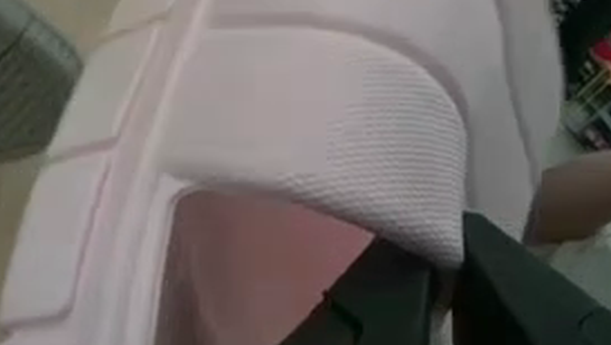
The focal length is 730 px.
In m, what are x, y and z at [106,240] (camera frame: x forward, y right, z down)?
(0.101, -0.026, 0.009)

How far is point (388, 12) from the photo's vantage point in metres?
0.11

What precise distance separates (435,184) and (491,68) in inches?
1.38

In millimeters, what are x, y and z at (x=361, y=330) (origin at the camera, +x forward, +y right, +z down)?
(70, 5, 15)

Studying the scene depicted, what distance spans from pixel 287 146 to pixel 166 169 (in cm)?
1.8

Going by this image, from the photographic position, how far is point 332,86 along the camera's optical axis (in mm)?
101

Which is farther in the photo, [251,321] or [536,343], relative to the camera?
[251,321]

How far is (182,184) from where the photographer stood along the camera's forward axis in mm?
102

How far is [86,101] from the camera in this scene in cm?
11.8

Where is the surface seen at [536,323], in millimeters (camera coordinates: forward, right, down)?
(69, 22, 14)

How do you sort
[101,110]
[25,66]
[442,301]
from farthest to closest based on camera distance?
1. [25,66]
2. [101,110]
3. [442,301]

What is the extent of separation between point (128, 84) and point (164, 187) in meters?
0.02

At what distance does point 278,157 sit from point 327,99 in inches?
0.43

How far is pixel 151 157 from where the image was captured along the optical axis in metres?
0.10

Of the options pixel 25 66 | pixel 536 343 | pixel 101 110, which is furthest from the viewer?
pixel 25 66

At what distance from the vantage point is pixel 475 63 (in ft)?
0.38

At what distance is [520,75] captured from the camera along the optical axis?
0.14 meters

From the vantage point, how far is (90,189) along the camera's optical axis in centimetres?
10.7

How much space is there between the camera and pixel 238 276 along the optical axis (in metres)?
0.13

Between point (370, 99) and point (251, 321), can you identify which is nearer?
point (370, 99)

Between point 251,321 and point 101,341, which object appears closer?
point 101,341

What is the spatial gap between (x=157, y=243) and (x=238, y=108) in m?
0.02

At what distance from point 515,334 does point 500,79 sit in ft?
0.23
